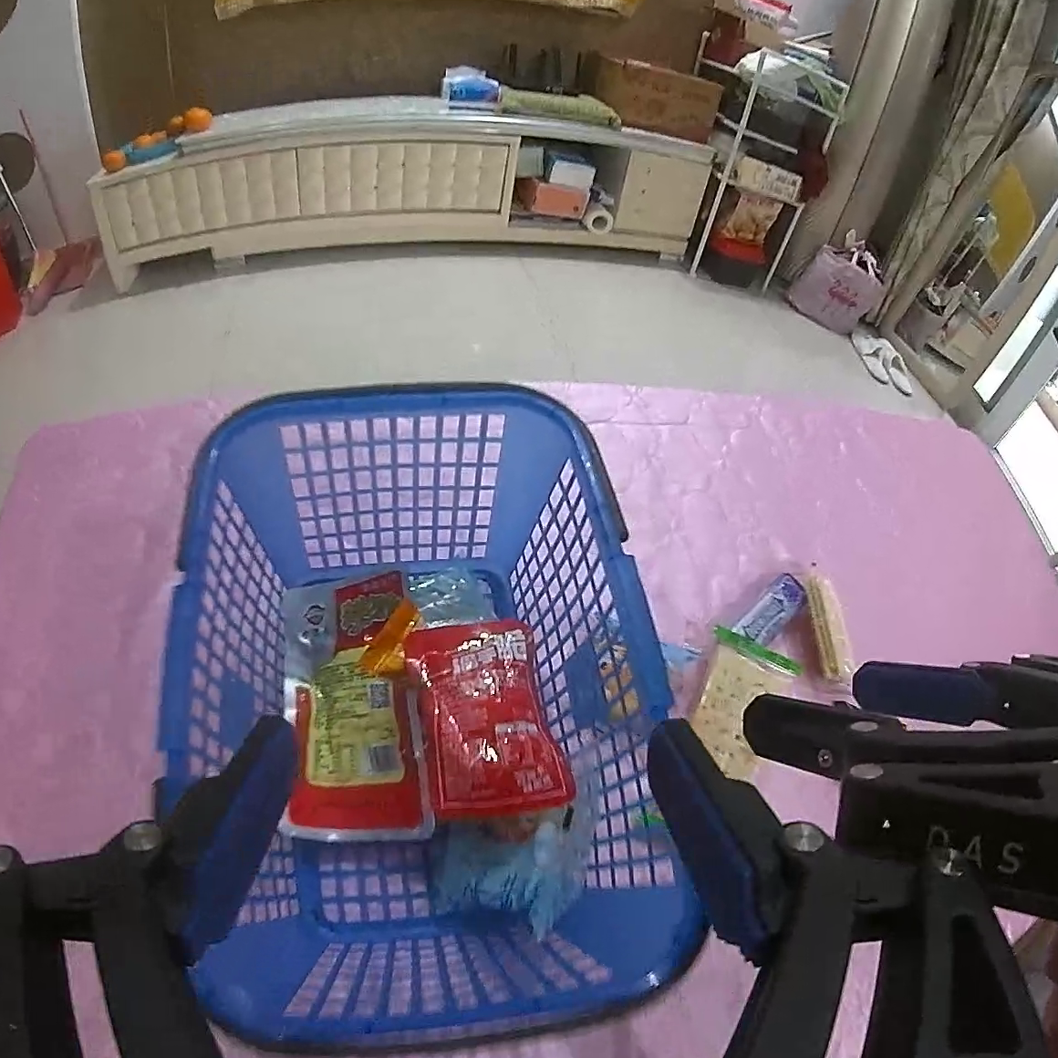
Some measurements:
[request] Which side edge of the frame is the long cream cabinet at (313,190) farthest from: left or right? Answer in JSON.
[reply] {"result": "right"}
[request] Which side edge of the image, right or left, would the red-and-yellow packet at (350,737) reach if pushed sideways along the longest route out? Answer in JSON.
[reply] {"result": "right"}
